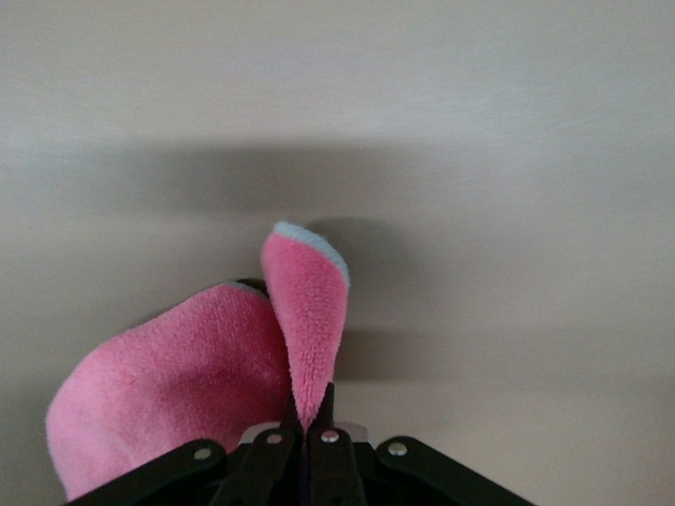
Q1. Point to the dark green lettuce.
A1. Can't see any dark green lettuce

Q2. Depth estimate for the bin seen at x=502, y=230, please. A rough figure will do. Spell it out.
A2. Not in the image

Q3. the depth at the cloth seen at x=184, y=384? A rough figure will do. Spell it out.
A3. Six inches

